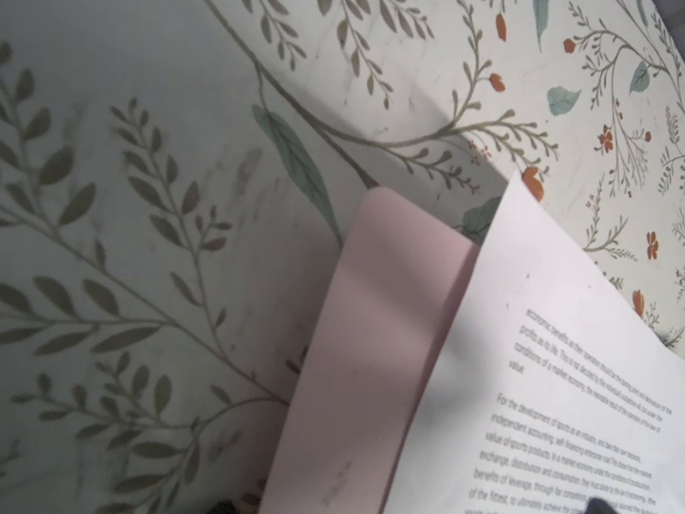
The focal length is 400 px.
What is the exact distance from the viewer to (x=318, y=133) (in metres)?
0.12

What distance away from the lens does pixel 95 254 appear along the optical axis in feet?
0.31

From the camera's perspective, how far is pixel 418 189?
13.8cm

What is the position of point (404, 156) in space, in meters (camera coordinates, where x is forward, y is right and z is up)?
(0.136, 0.022, 0.031)

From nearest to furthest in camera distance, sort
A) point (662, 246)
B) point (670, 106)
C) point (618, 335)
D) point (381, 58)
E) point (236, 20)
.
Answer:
point (236, 20), point (381, 58), point (618, 335), point (662, 246), point (670, 106)

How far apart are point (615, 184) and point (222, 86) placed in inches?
7.82

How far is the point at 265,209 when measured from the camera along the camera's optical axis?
0.11m

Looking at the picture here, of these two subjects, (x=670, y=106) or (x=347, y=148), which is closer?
(x=347, y=148)

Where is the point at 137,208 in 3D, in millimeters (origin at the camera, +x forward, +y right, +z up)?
(100, -44, 10)

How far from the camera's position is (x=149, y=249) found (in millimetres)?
100

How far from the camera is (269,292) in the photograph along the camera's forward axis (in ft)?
0.36

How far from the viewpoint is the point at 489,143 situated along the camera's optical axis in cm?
15.7

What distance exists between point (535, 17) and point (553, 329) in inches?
5.20

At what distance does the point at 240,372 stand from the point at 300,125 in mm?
65

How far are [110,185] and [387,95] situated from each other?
3.25 inches

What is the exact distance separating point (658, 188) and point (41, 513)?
30.4 centimetres

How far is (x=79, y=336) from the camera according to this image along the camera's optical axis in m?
0.09

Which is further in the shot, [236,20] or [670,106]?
[670,106]

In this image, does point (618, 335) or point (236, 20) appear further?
point (618, 335)

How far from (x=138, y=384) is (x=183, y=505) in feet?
0.09

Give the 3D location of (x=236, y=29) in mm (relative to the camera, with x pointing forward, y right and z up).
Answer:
(115, -26, 54)

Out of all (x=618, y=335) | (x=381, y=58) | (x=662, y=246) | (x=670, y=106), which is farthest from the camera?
(x=670, y=106)

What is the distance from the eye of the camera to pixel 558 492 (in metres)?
0.14
